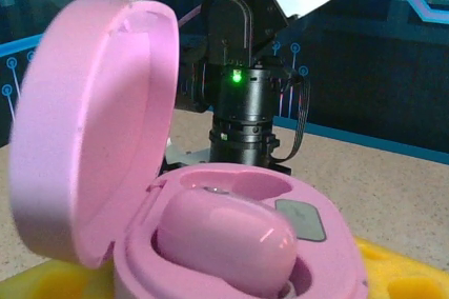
How long is the earbud from one end to the other? (in mm) No need to be exact.
20 mm

What's the camera depth reading for the earbud?
(A) 115 mm (B) 55 mm
(B)

I'm about to grab the earbud. How wide is it? (in mm) No need to be exact.
11 mm

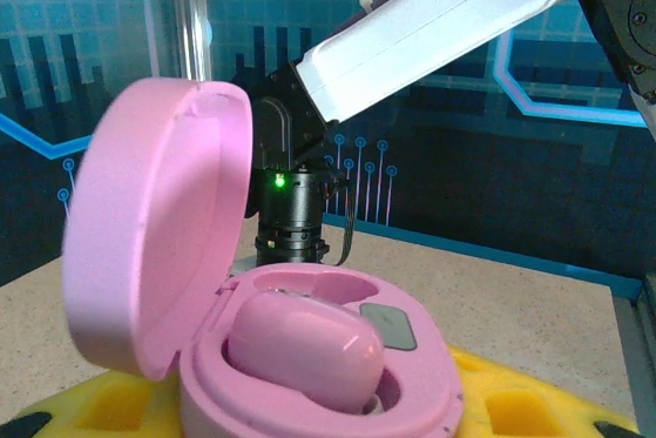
What's the camera depth reading for the lid?
(A) 163 mm (B) 56 mm (C) 276 mm (D) 96 mm
(B)

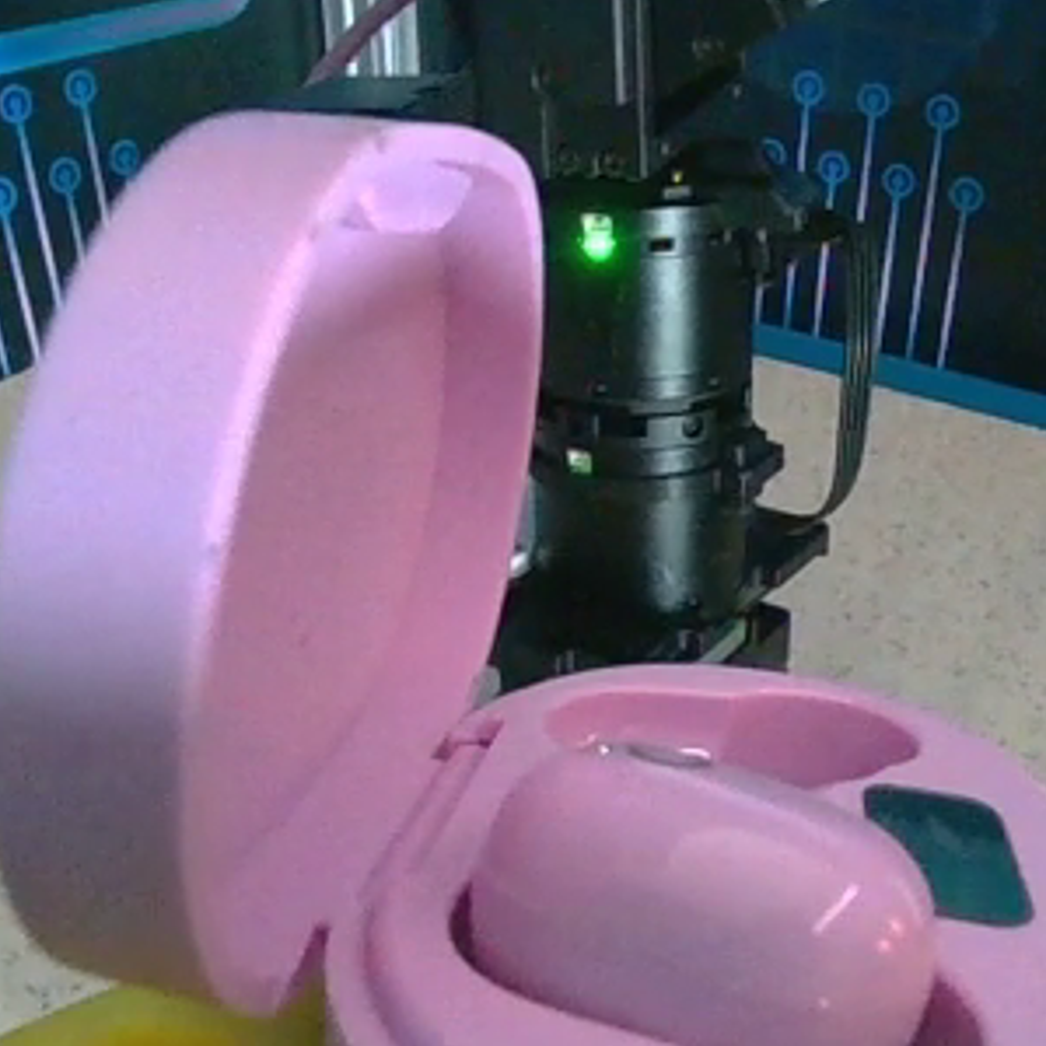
What's the camera depth reading for the pink charging case?
(A) 25 mm (B) 8 mm (C) 43 mm (D) 14 mm
(C)

